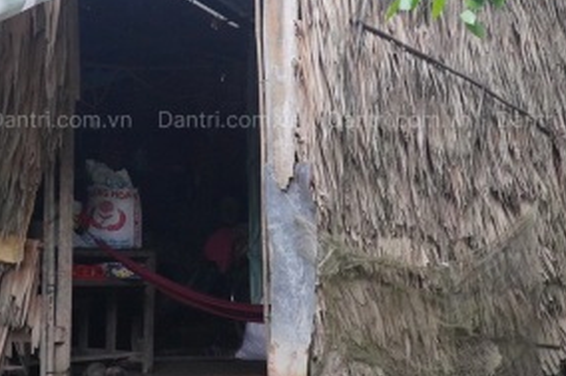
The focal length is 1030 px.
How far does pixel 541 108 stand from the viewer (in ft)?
18.0

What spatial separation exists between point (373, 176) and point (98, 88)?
132 inches

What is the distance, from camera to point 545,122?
552cm

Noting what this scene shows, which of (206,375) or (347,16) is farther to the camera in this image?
(206,375)

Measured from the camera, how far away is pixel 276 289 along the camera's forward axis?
427cm

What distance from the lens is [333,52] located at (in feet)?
14.2

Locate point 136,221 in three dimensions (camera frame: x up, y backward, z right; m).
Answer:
(-0.19, -5.73, -0.82)

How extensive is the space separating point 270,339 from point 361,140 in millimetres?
915

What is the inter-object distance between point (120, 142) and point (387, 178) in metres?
3.34

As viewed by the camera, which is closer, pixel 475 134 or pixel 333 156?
pixel 333 156

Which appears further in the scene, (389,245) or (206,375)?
(206,375)

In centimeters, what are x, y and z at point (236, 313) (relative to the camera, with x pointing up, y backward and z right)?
(-66, -551, -25)

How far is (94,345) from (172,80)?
91.5 inches

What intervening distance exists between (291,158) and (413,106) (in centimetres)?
78

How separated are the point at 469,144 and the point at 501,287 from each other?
680 millimetres

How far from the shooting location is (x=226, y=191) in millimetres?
7551

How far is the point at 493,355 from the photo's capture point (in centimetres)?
486

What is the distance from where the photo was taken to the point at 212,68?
7.71m

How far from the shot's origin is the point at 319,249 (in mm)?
4187

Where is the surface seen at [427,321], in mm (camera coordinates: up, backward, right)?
(-567, -4583, 611)

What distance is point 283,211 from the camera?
4237mm
